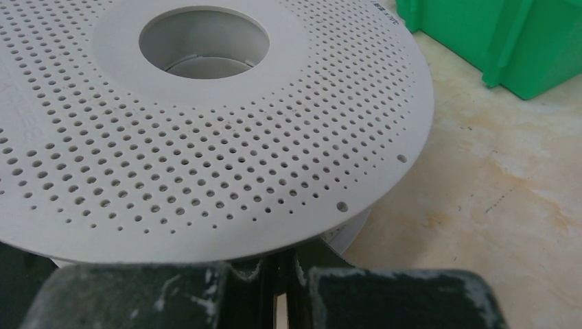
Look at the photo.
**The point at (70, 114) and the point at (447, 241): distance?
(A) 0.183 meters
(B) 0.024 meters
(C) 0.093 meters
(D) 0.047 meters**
A

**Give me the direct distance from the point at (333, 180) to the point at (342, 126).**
0.024 meters

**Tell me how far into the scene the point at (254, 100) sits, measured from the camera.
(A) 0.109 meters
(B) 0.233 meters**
A

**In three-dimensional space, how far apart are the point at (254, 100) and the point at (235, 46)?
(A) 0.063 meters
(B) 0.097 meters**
A

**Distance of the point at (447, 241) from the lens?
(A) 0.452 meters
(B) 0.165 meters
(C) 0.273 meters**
B

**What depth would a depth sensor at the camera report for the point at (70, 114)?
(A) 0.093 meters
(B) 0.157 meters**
A

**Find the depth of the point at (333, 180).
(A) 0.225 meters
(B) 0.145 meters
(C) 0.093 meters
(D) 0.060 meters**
C

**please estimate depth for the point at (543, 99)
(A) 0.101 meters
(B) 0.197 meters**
B

